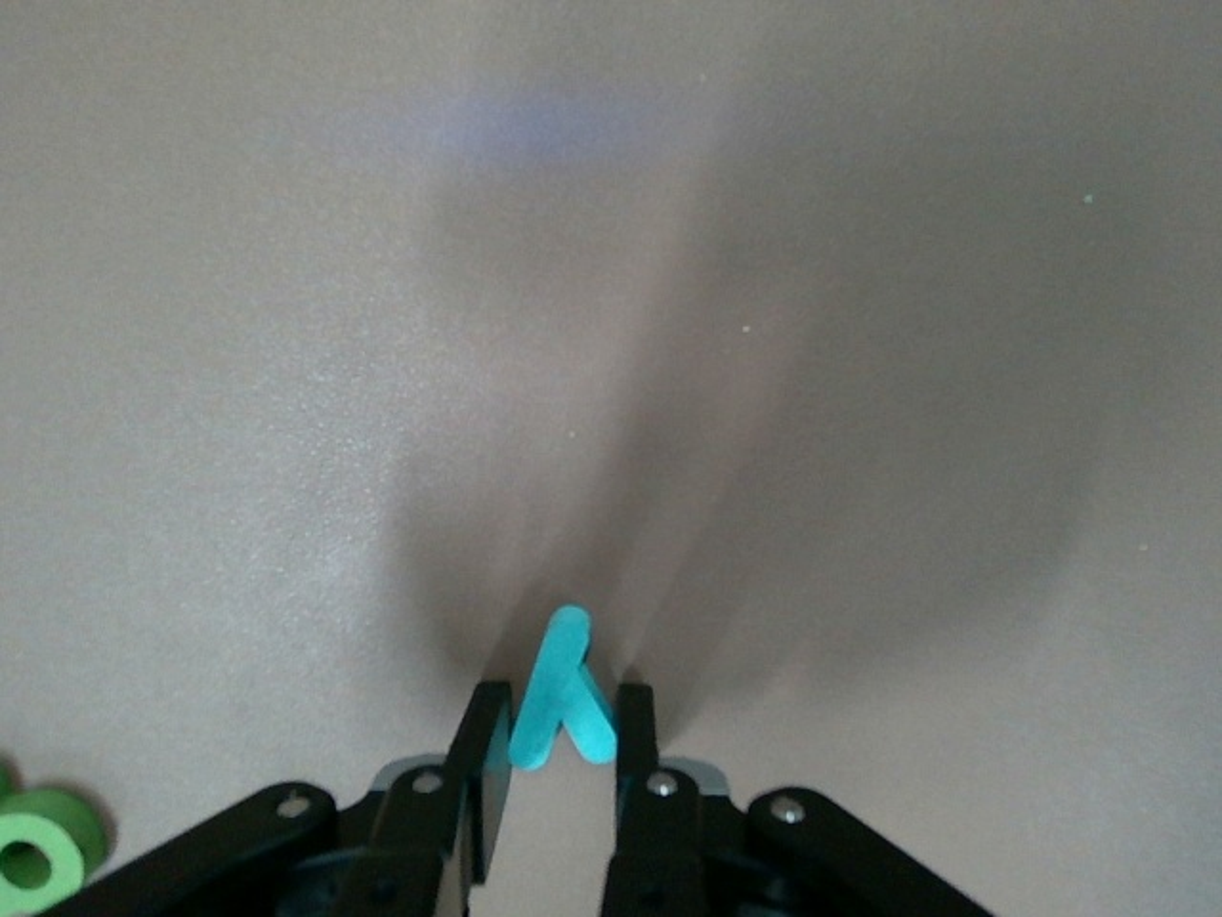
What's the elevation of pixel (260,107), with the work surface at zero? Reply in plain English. Pixel (260,107) is 0.0 cm above the work surface.
